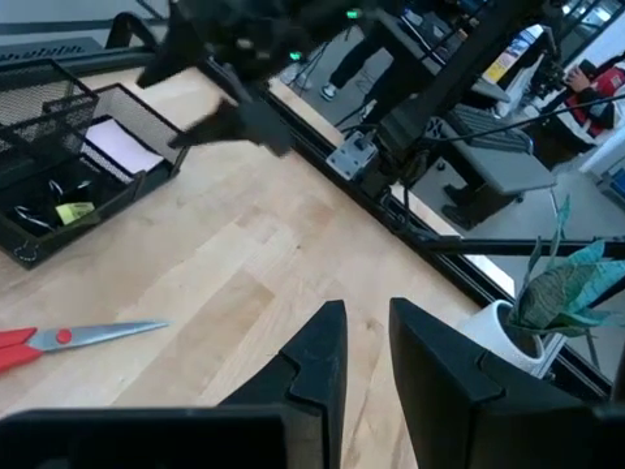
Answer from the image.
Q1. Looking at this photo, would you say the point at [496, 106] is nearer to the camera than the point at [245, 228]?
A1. No.

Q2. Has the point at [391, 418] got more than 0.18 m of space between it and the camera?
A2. Yes.

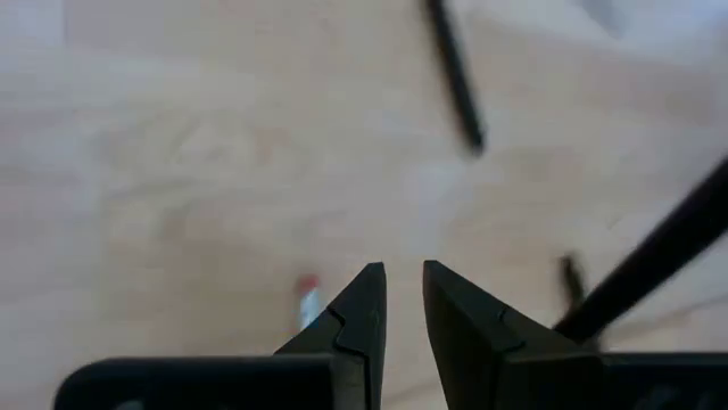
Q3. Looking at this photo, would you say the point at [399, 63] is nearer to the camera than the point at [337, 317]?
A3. No.

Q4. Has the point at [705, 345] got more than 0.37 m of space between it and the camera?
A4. No.

